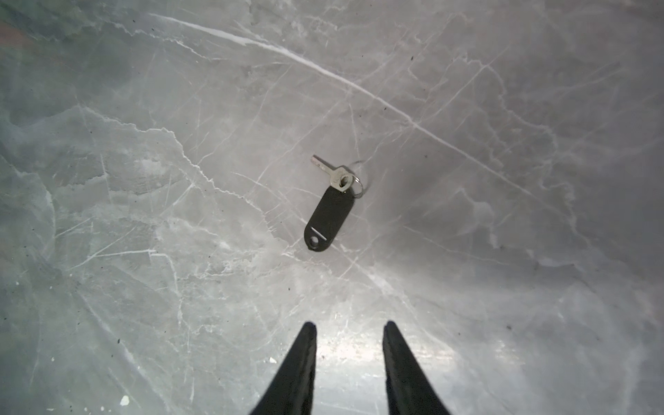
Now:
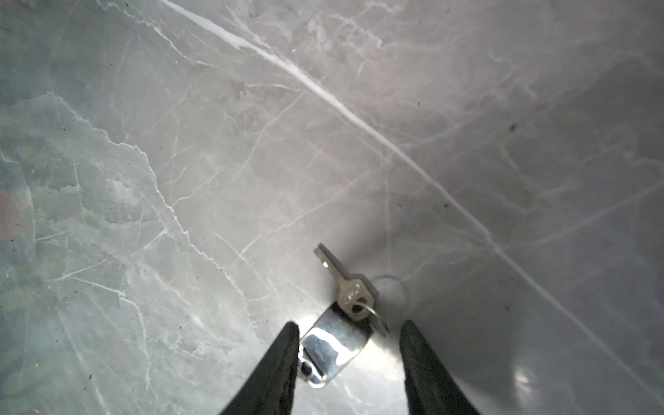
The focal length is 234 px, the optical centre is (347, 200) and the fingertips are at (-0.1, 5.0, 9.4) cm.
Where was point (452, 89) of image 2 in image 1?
[378, 45]
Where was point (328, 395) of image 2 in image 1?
[330, 257]
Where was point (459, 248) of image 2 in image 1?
[396, 130]
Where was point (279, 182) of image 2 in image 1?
[282, 123]
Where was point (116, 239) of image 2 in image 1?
[145, 207]
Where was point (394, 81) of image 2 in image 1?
[347, 46]
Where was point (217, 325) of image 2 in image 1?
[241, 241]
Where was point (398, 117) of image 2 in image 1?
[352, 66]
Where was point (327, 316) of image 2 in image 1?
[324, 199]
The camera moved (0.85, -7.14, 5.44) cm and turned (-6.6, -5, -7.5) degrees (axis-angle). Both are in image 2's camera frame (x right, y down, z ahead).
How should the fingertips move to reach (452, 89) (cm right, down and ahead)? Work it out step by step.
Same point in image 1: (378, 45)
Lens distortion: small, but non-square pixels can throw off triangulation
Estimated depth ≈ 8.7 cm
Right of the camera ≈ 3.9 cm
Down from the camera ≈ -3.9 cm
Offset = (right, down, depth) - fingertips = (3.9, -3.9, 8.7) - (-0.1, 5.0, 9.4) = (4.0, -8.9, -0.7) cm
Would closing now pinch that exact spot? no
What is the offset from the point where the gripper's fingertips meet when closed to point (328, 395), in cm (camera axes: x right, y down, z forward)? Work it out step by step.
Same point in image 1: (330, 257)
Lens distortion: small
Corrected for the turn = (330, 257) rotated by (6.6, 5, 7.5) degrees = (345, 228)
Parallax in y = 228 - 395 = -167 px
Pixels from centre = 228 - 200 = 28 px
Depth = (focal length · move down - pixels from centre · move ahead) / parallax = (234 · (-7.14) - 28 · 5.44) / (-167) = (-1670.76 - 152.32) / (-167) = -1823.08 / (-167) = 10.9 cm
Right of the camera ≈ -0.9 cm
Down from the camera ≈ 8.6 cm
Offset = (right, down, depth) - fingertips = (-0.9, 8.6, 10.9) - (-0.1, 5.0, 9.4) = (-0.8, 3.6, 1.5) cm
Would closing now pinch that exact spot? no
